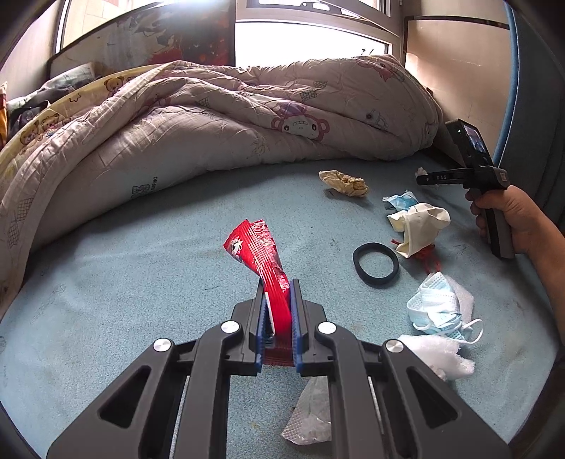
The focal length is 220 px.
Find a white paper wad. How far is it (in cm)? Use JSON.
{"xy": [418, 225], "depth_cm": 19.3}
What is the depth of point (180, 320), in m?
0.157
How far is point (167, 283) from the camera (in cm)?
18.5
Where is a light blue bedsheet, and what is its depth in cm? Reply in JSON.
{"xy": [141, 265], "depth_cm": 20.0}
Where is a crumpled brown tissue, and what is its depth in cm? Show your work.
Pixel: (344, 181)
Edges: (318, 175), (368, 191)
Apparent span = sqrt((368 - 318)^2 + (191 - 175)^2) = 52 px
Physical span: about 7.7 cm
Depth = focal length * physical span / apparent span = 220 * 7.7 / 52 = 32.6 cm
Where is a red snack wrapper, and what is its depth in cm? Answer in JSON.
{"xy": [257, 254], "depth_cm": 12.8}
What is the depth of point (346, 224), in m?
0.262
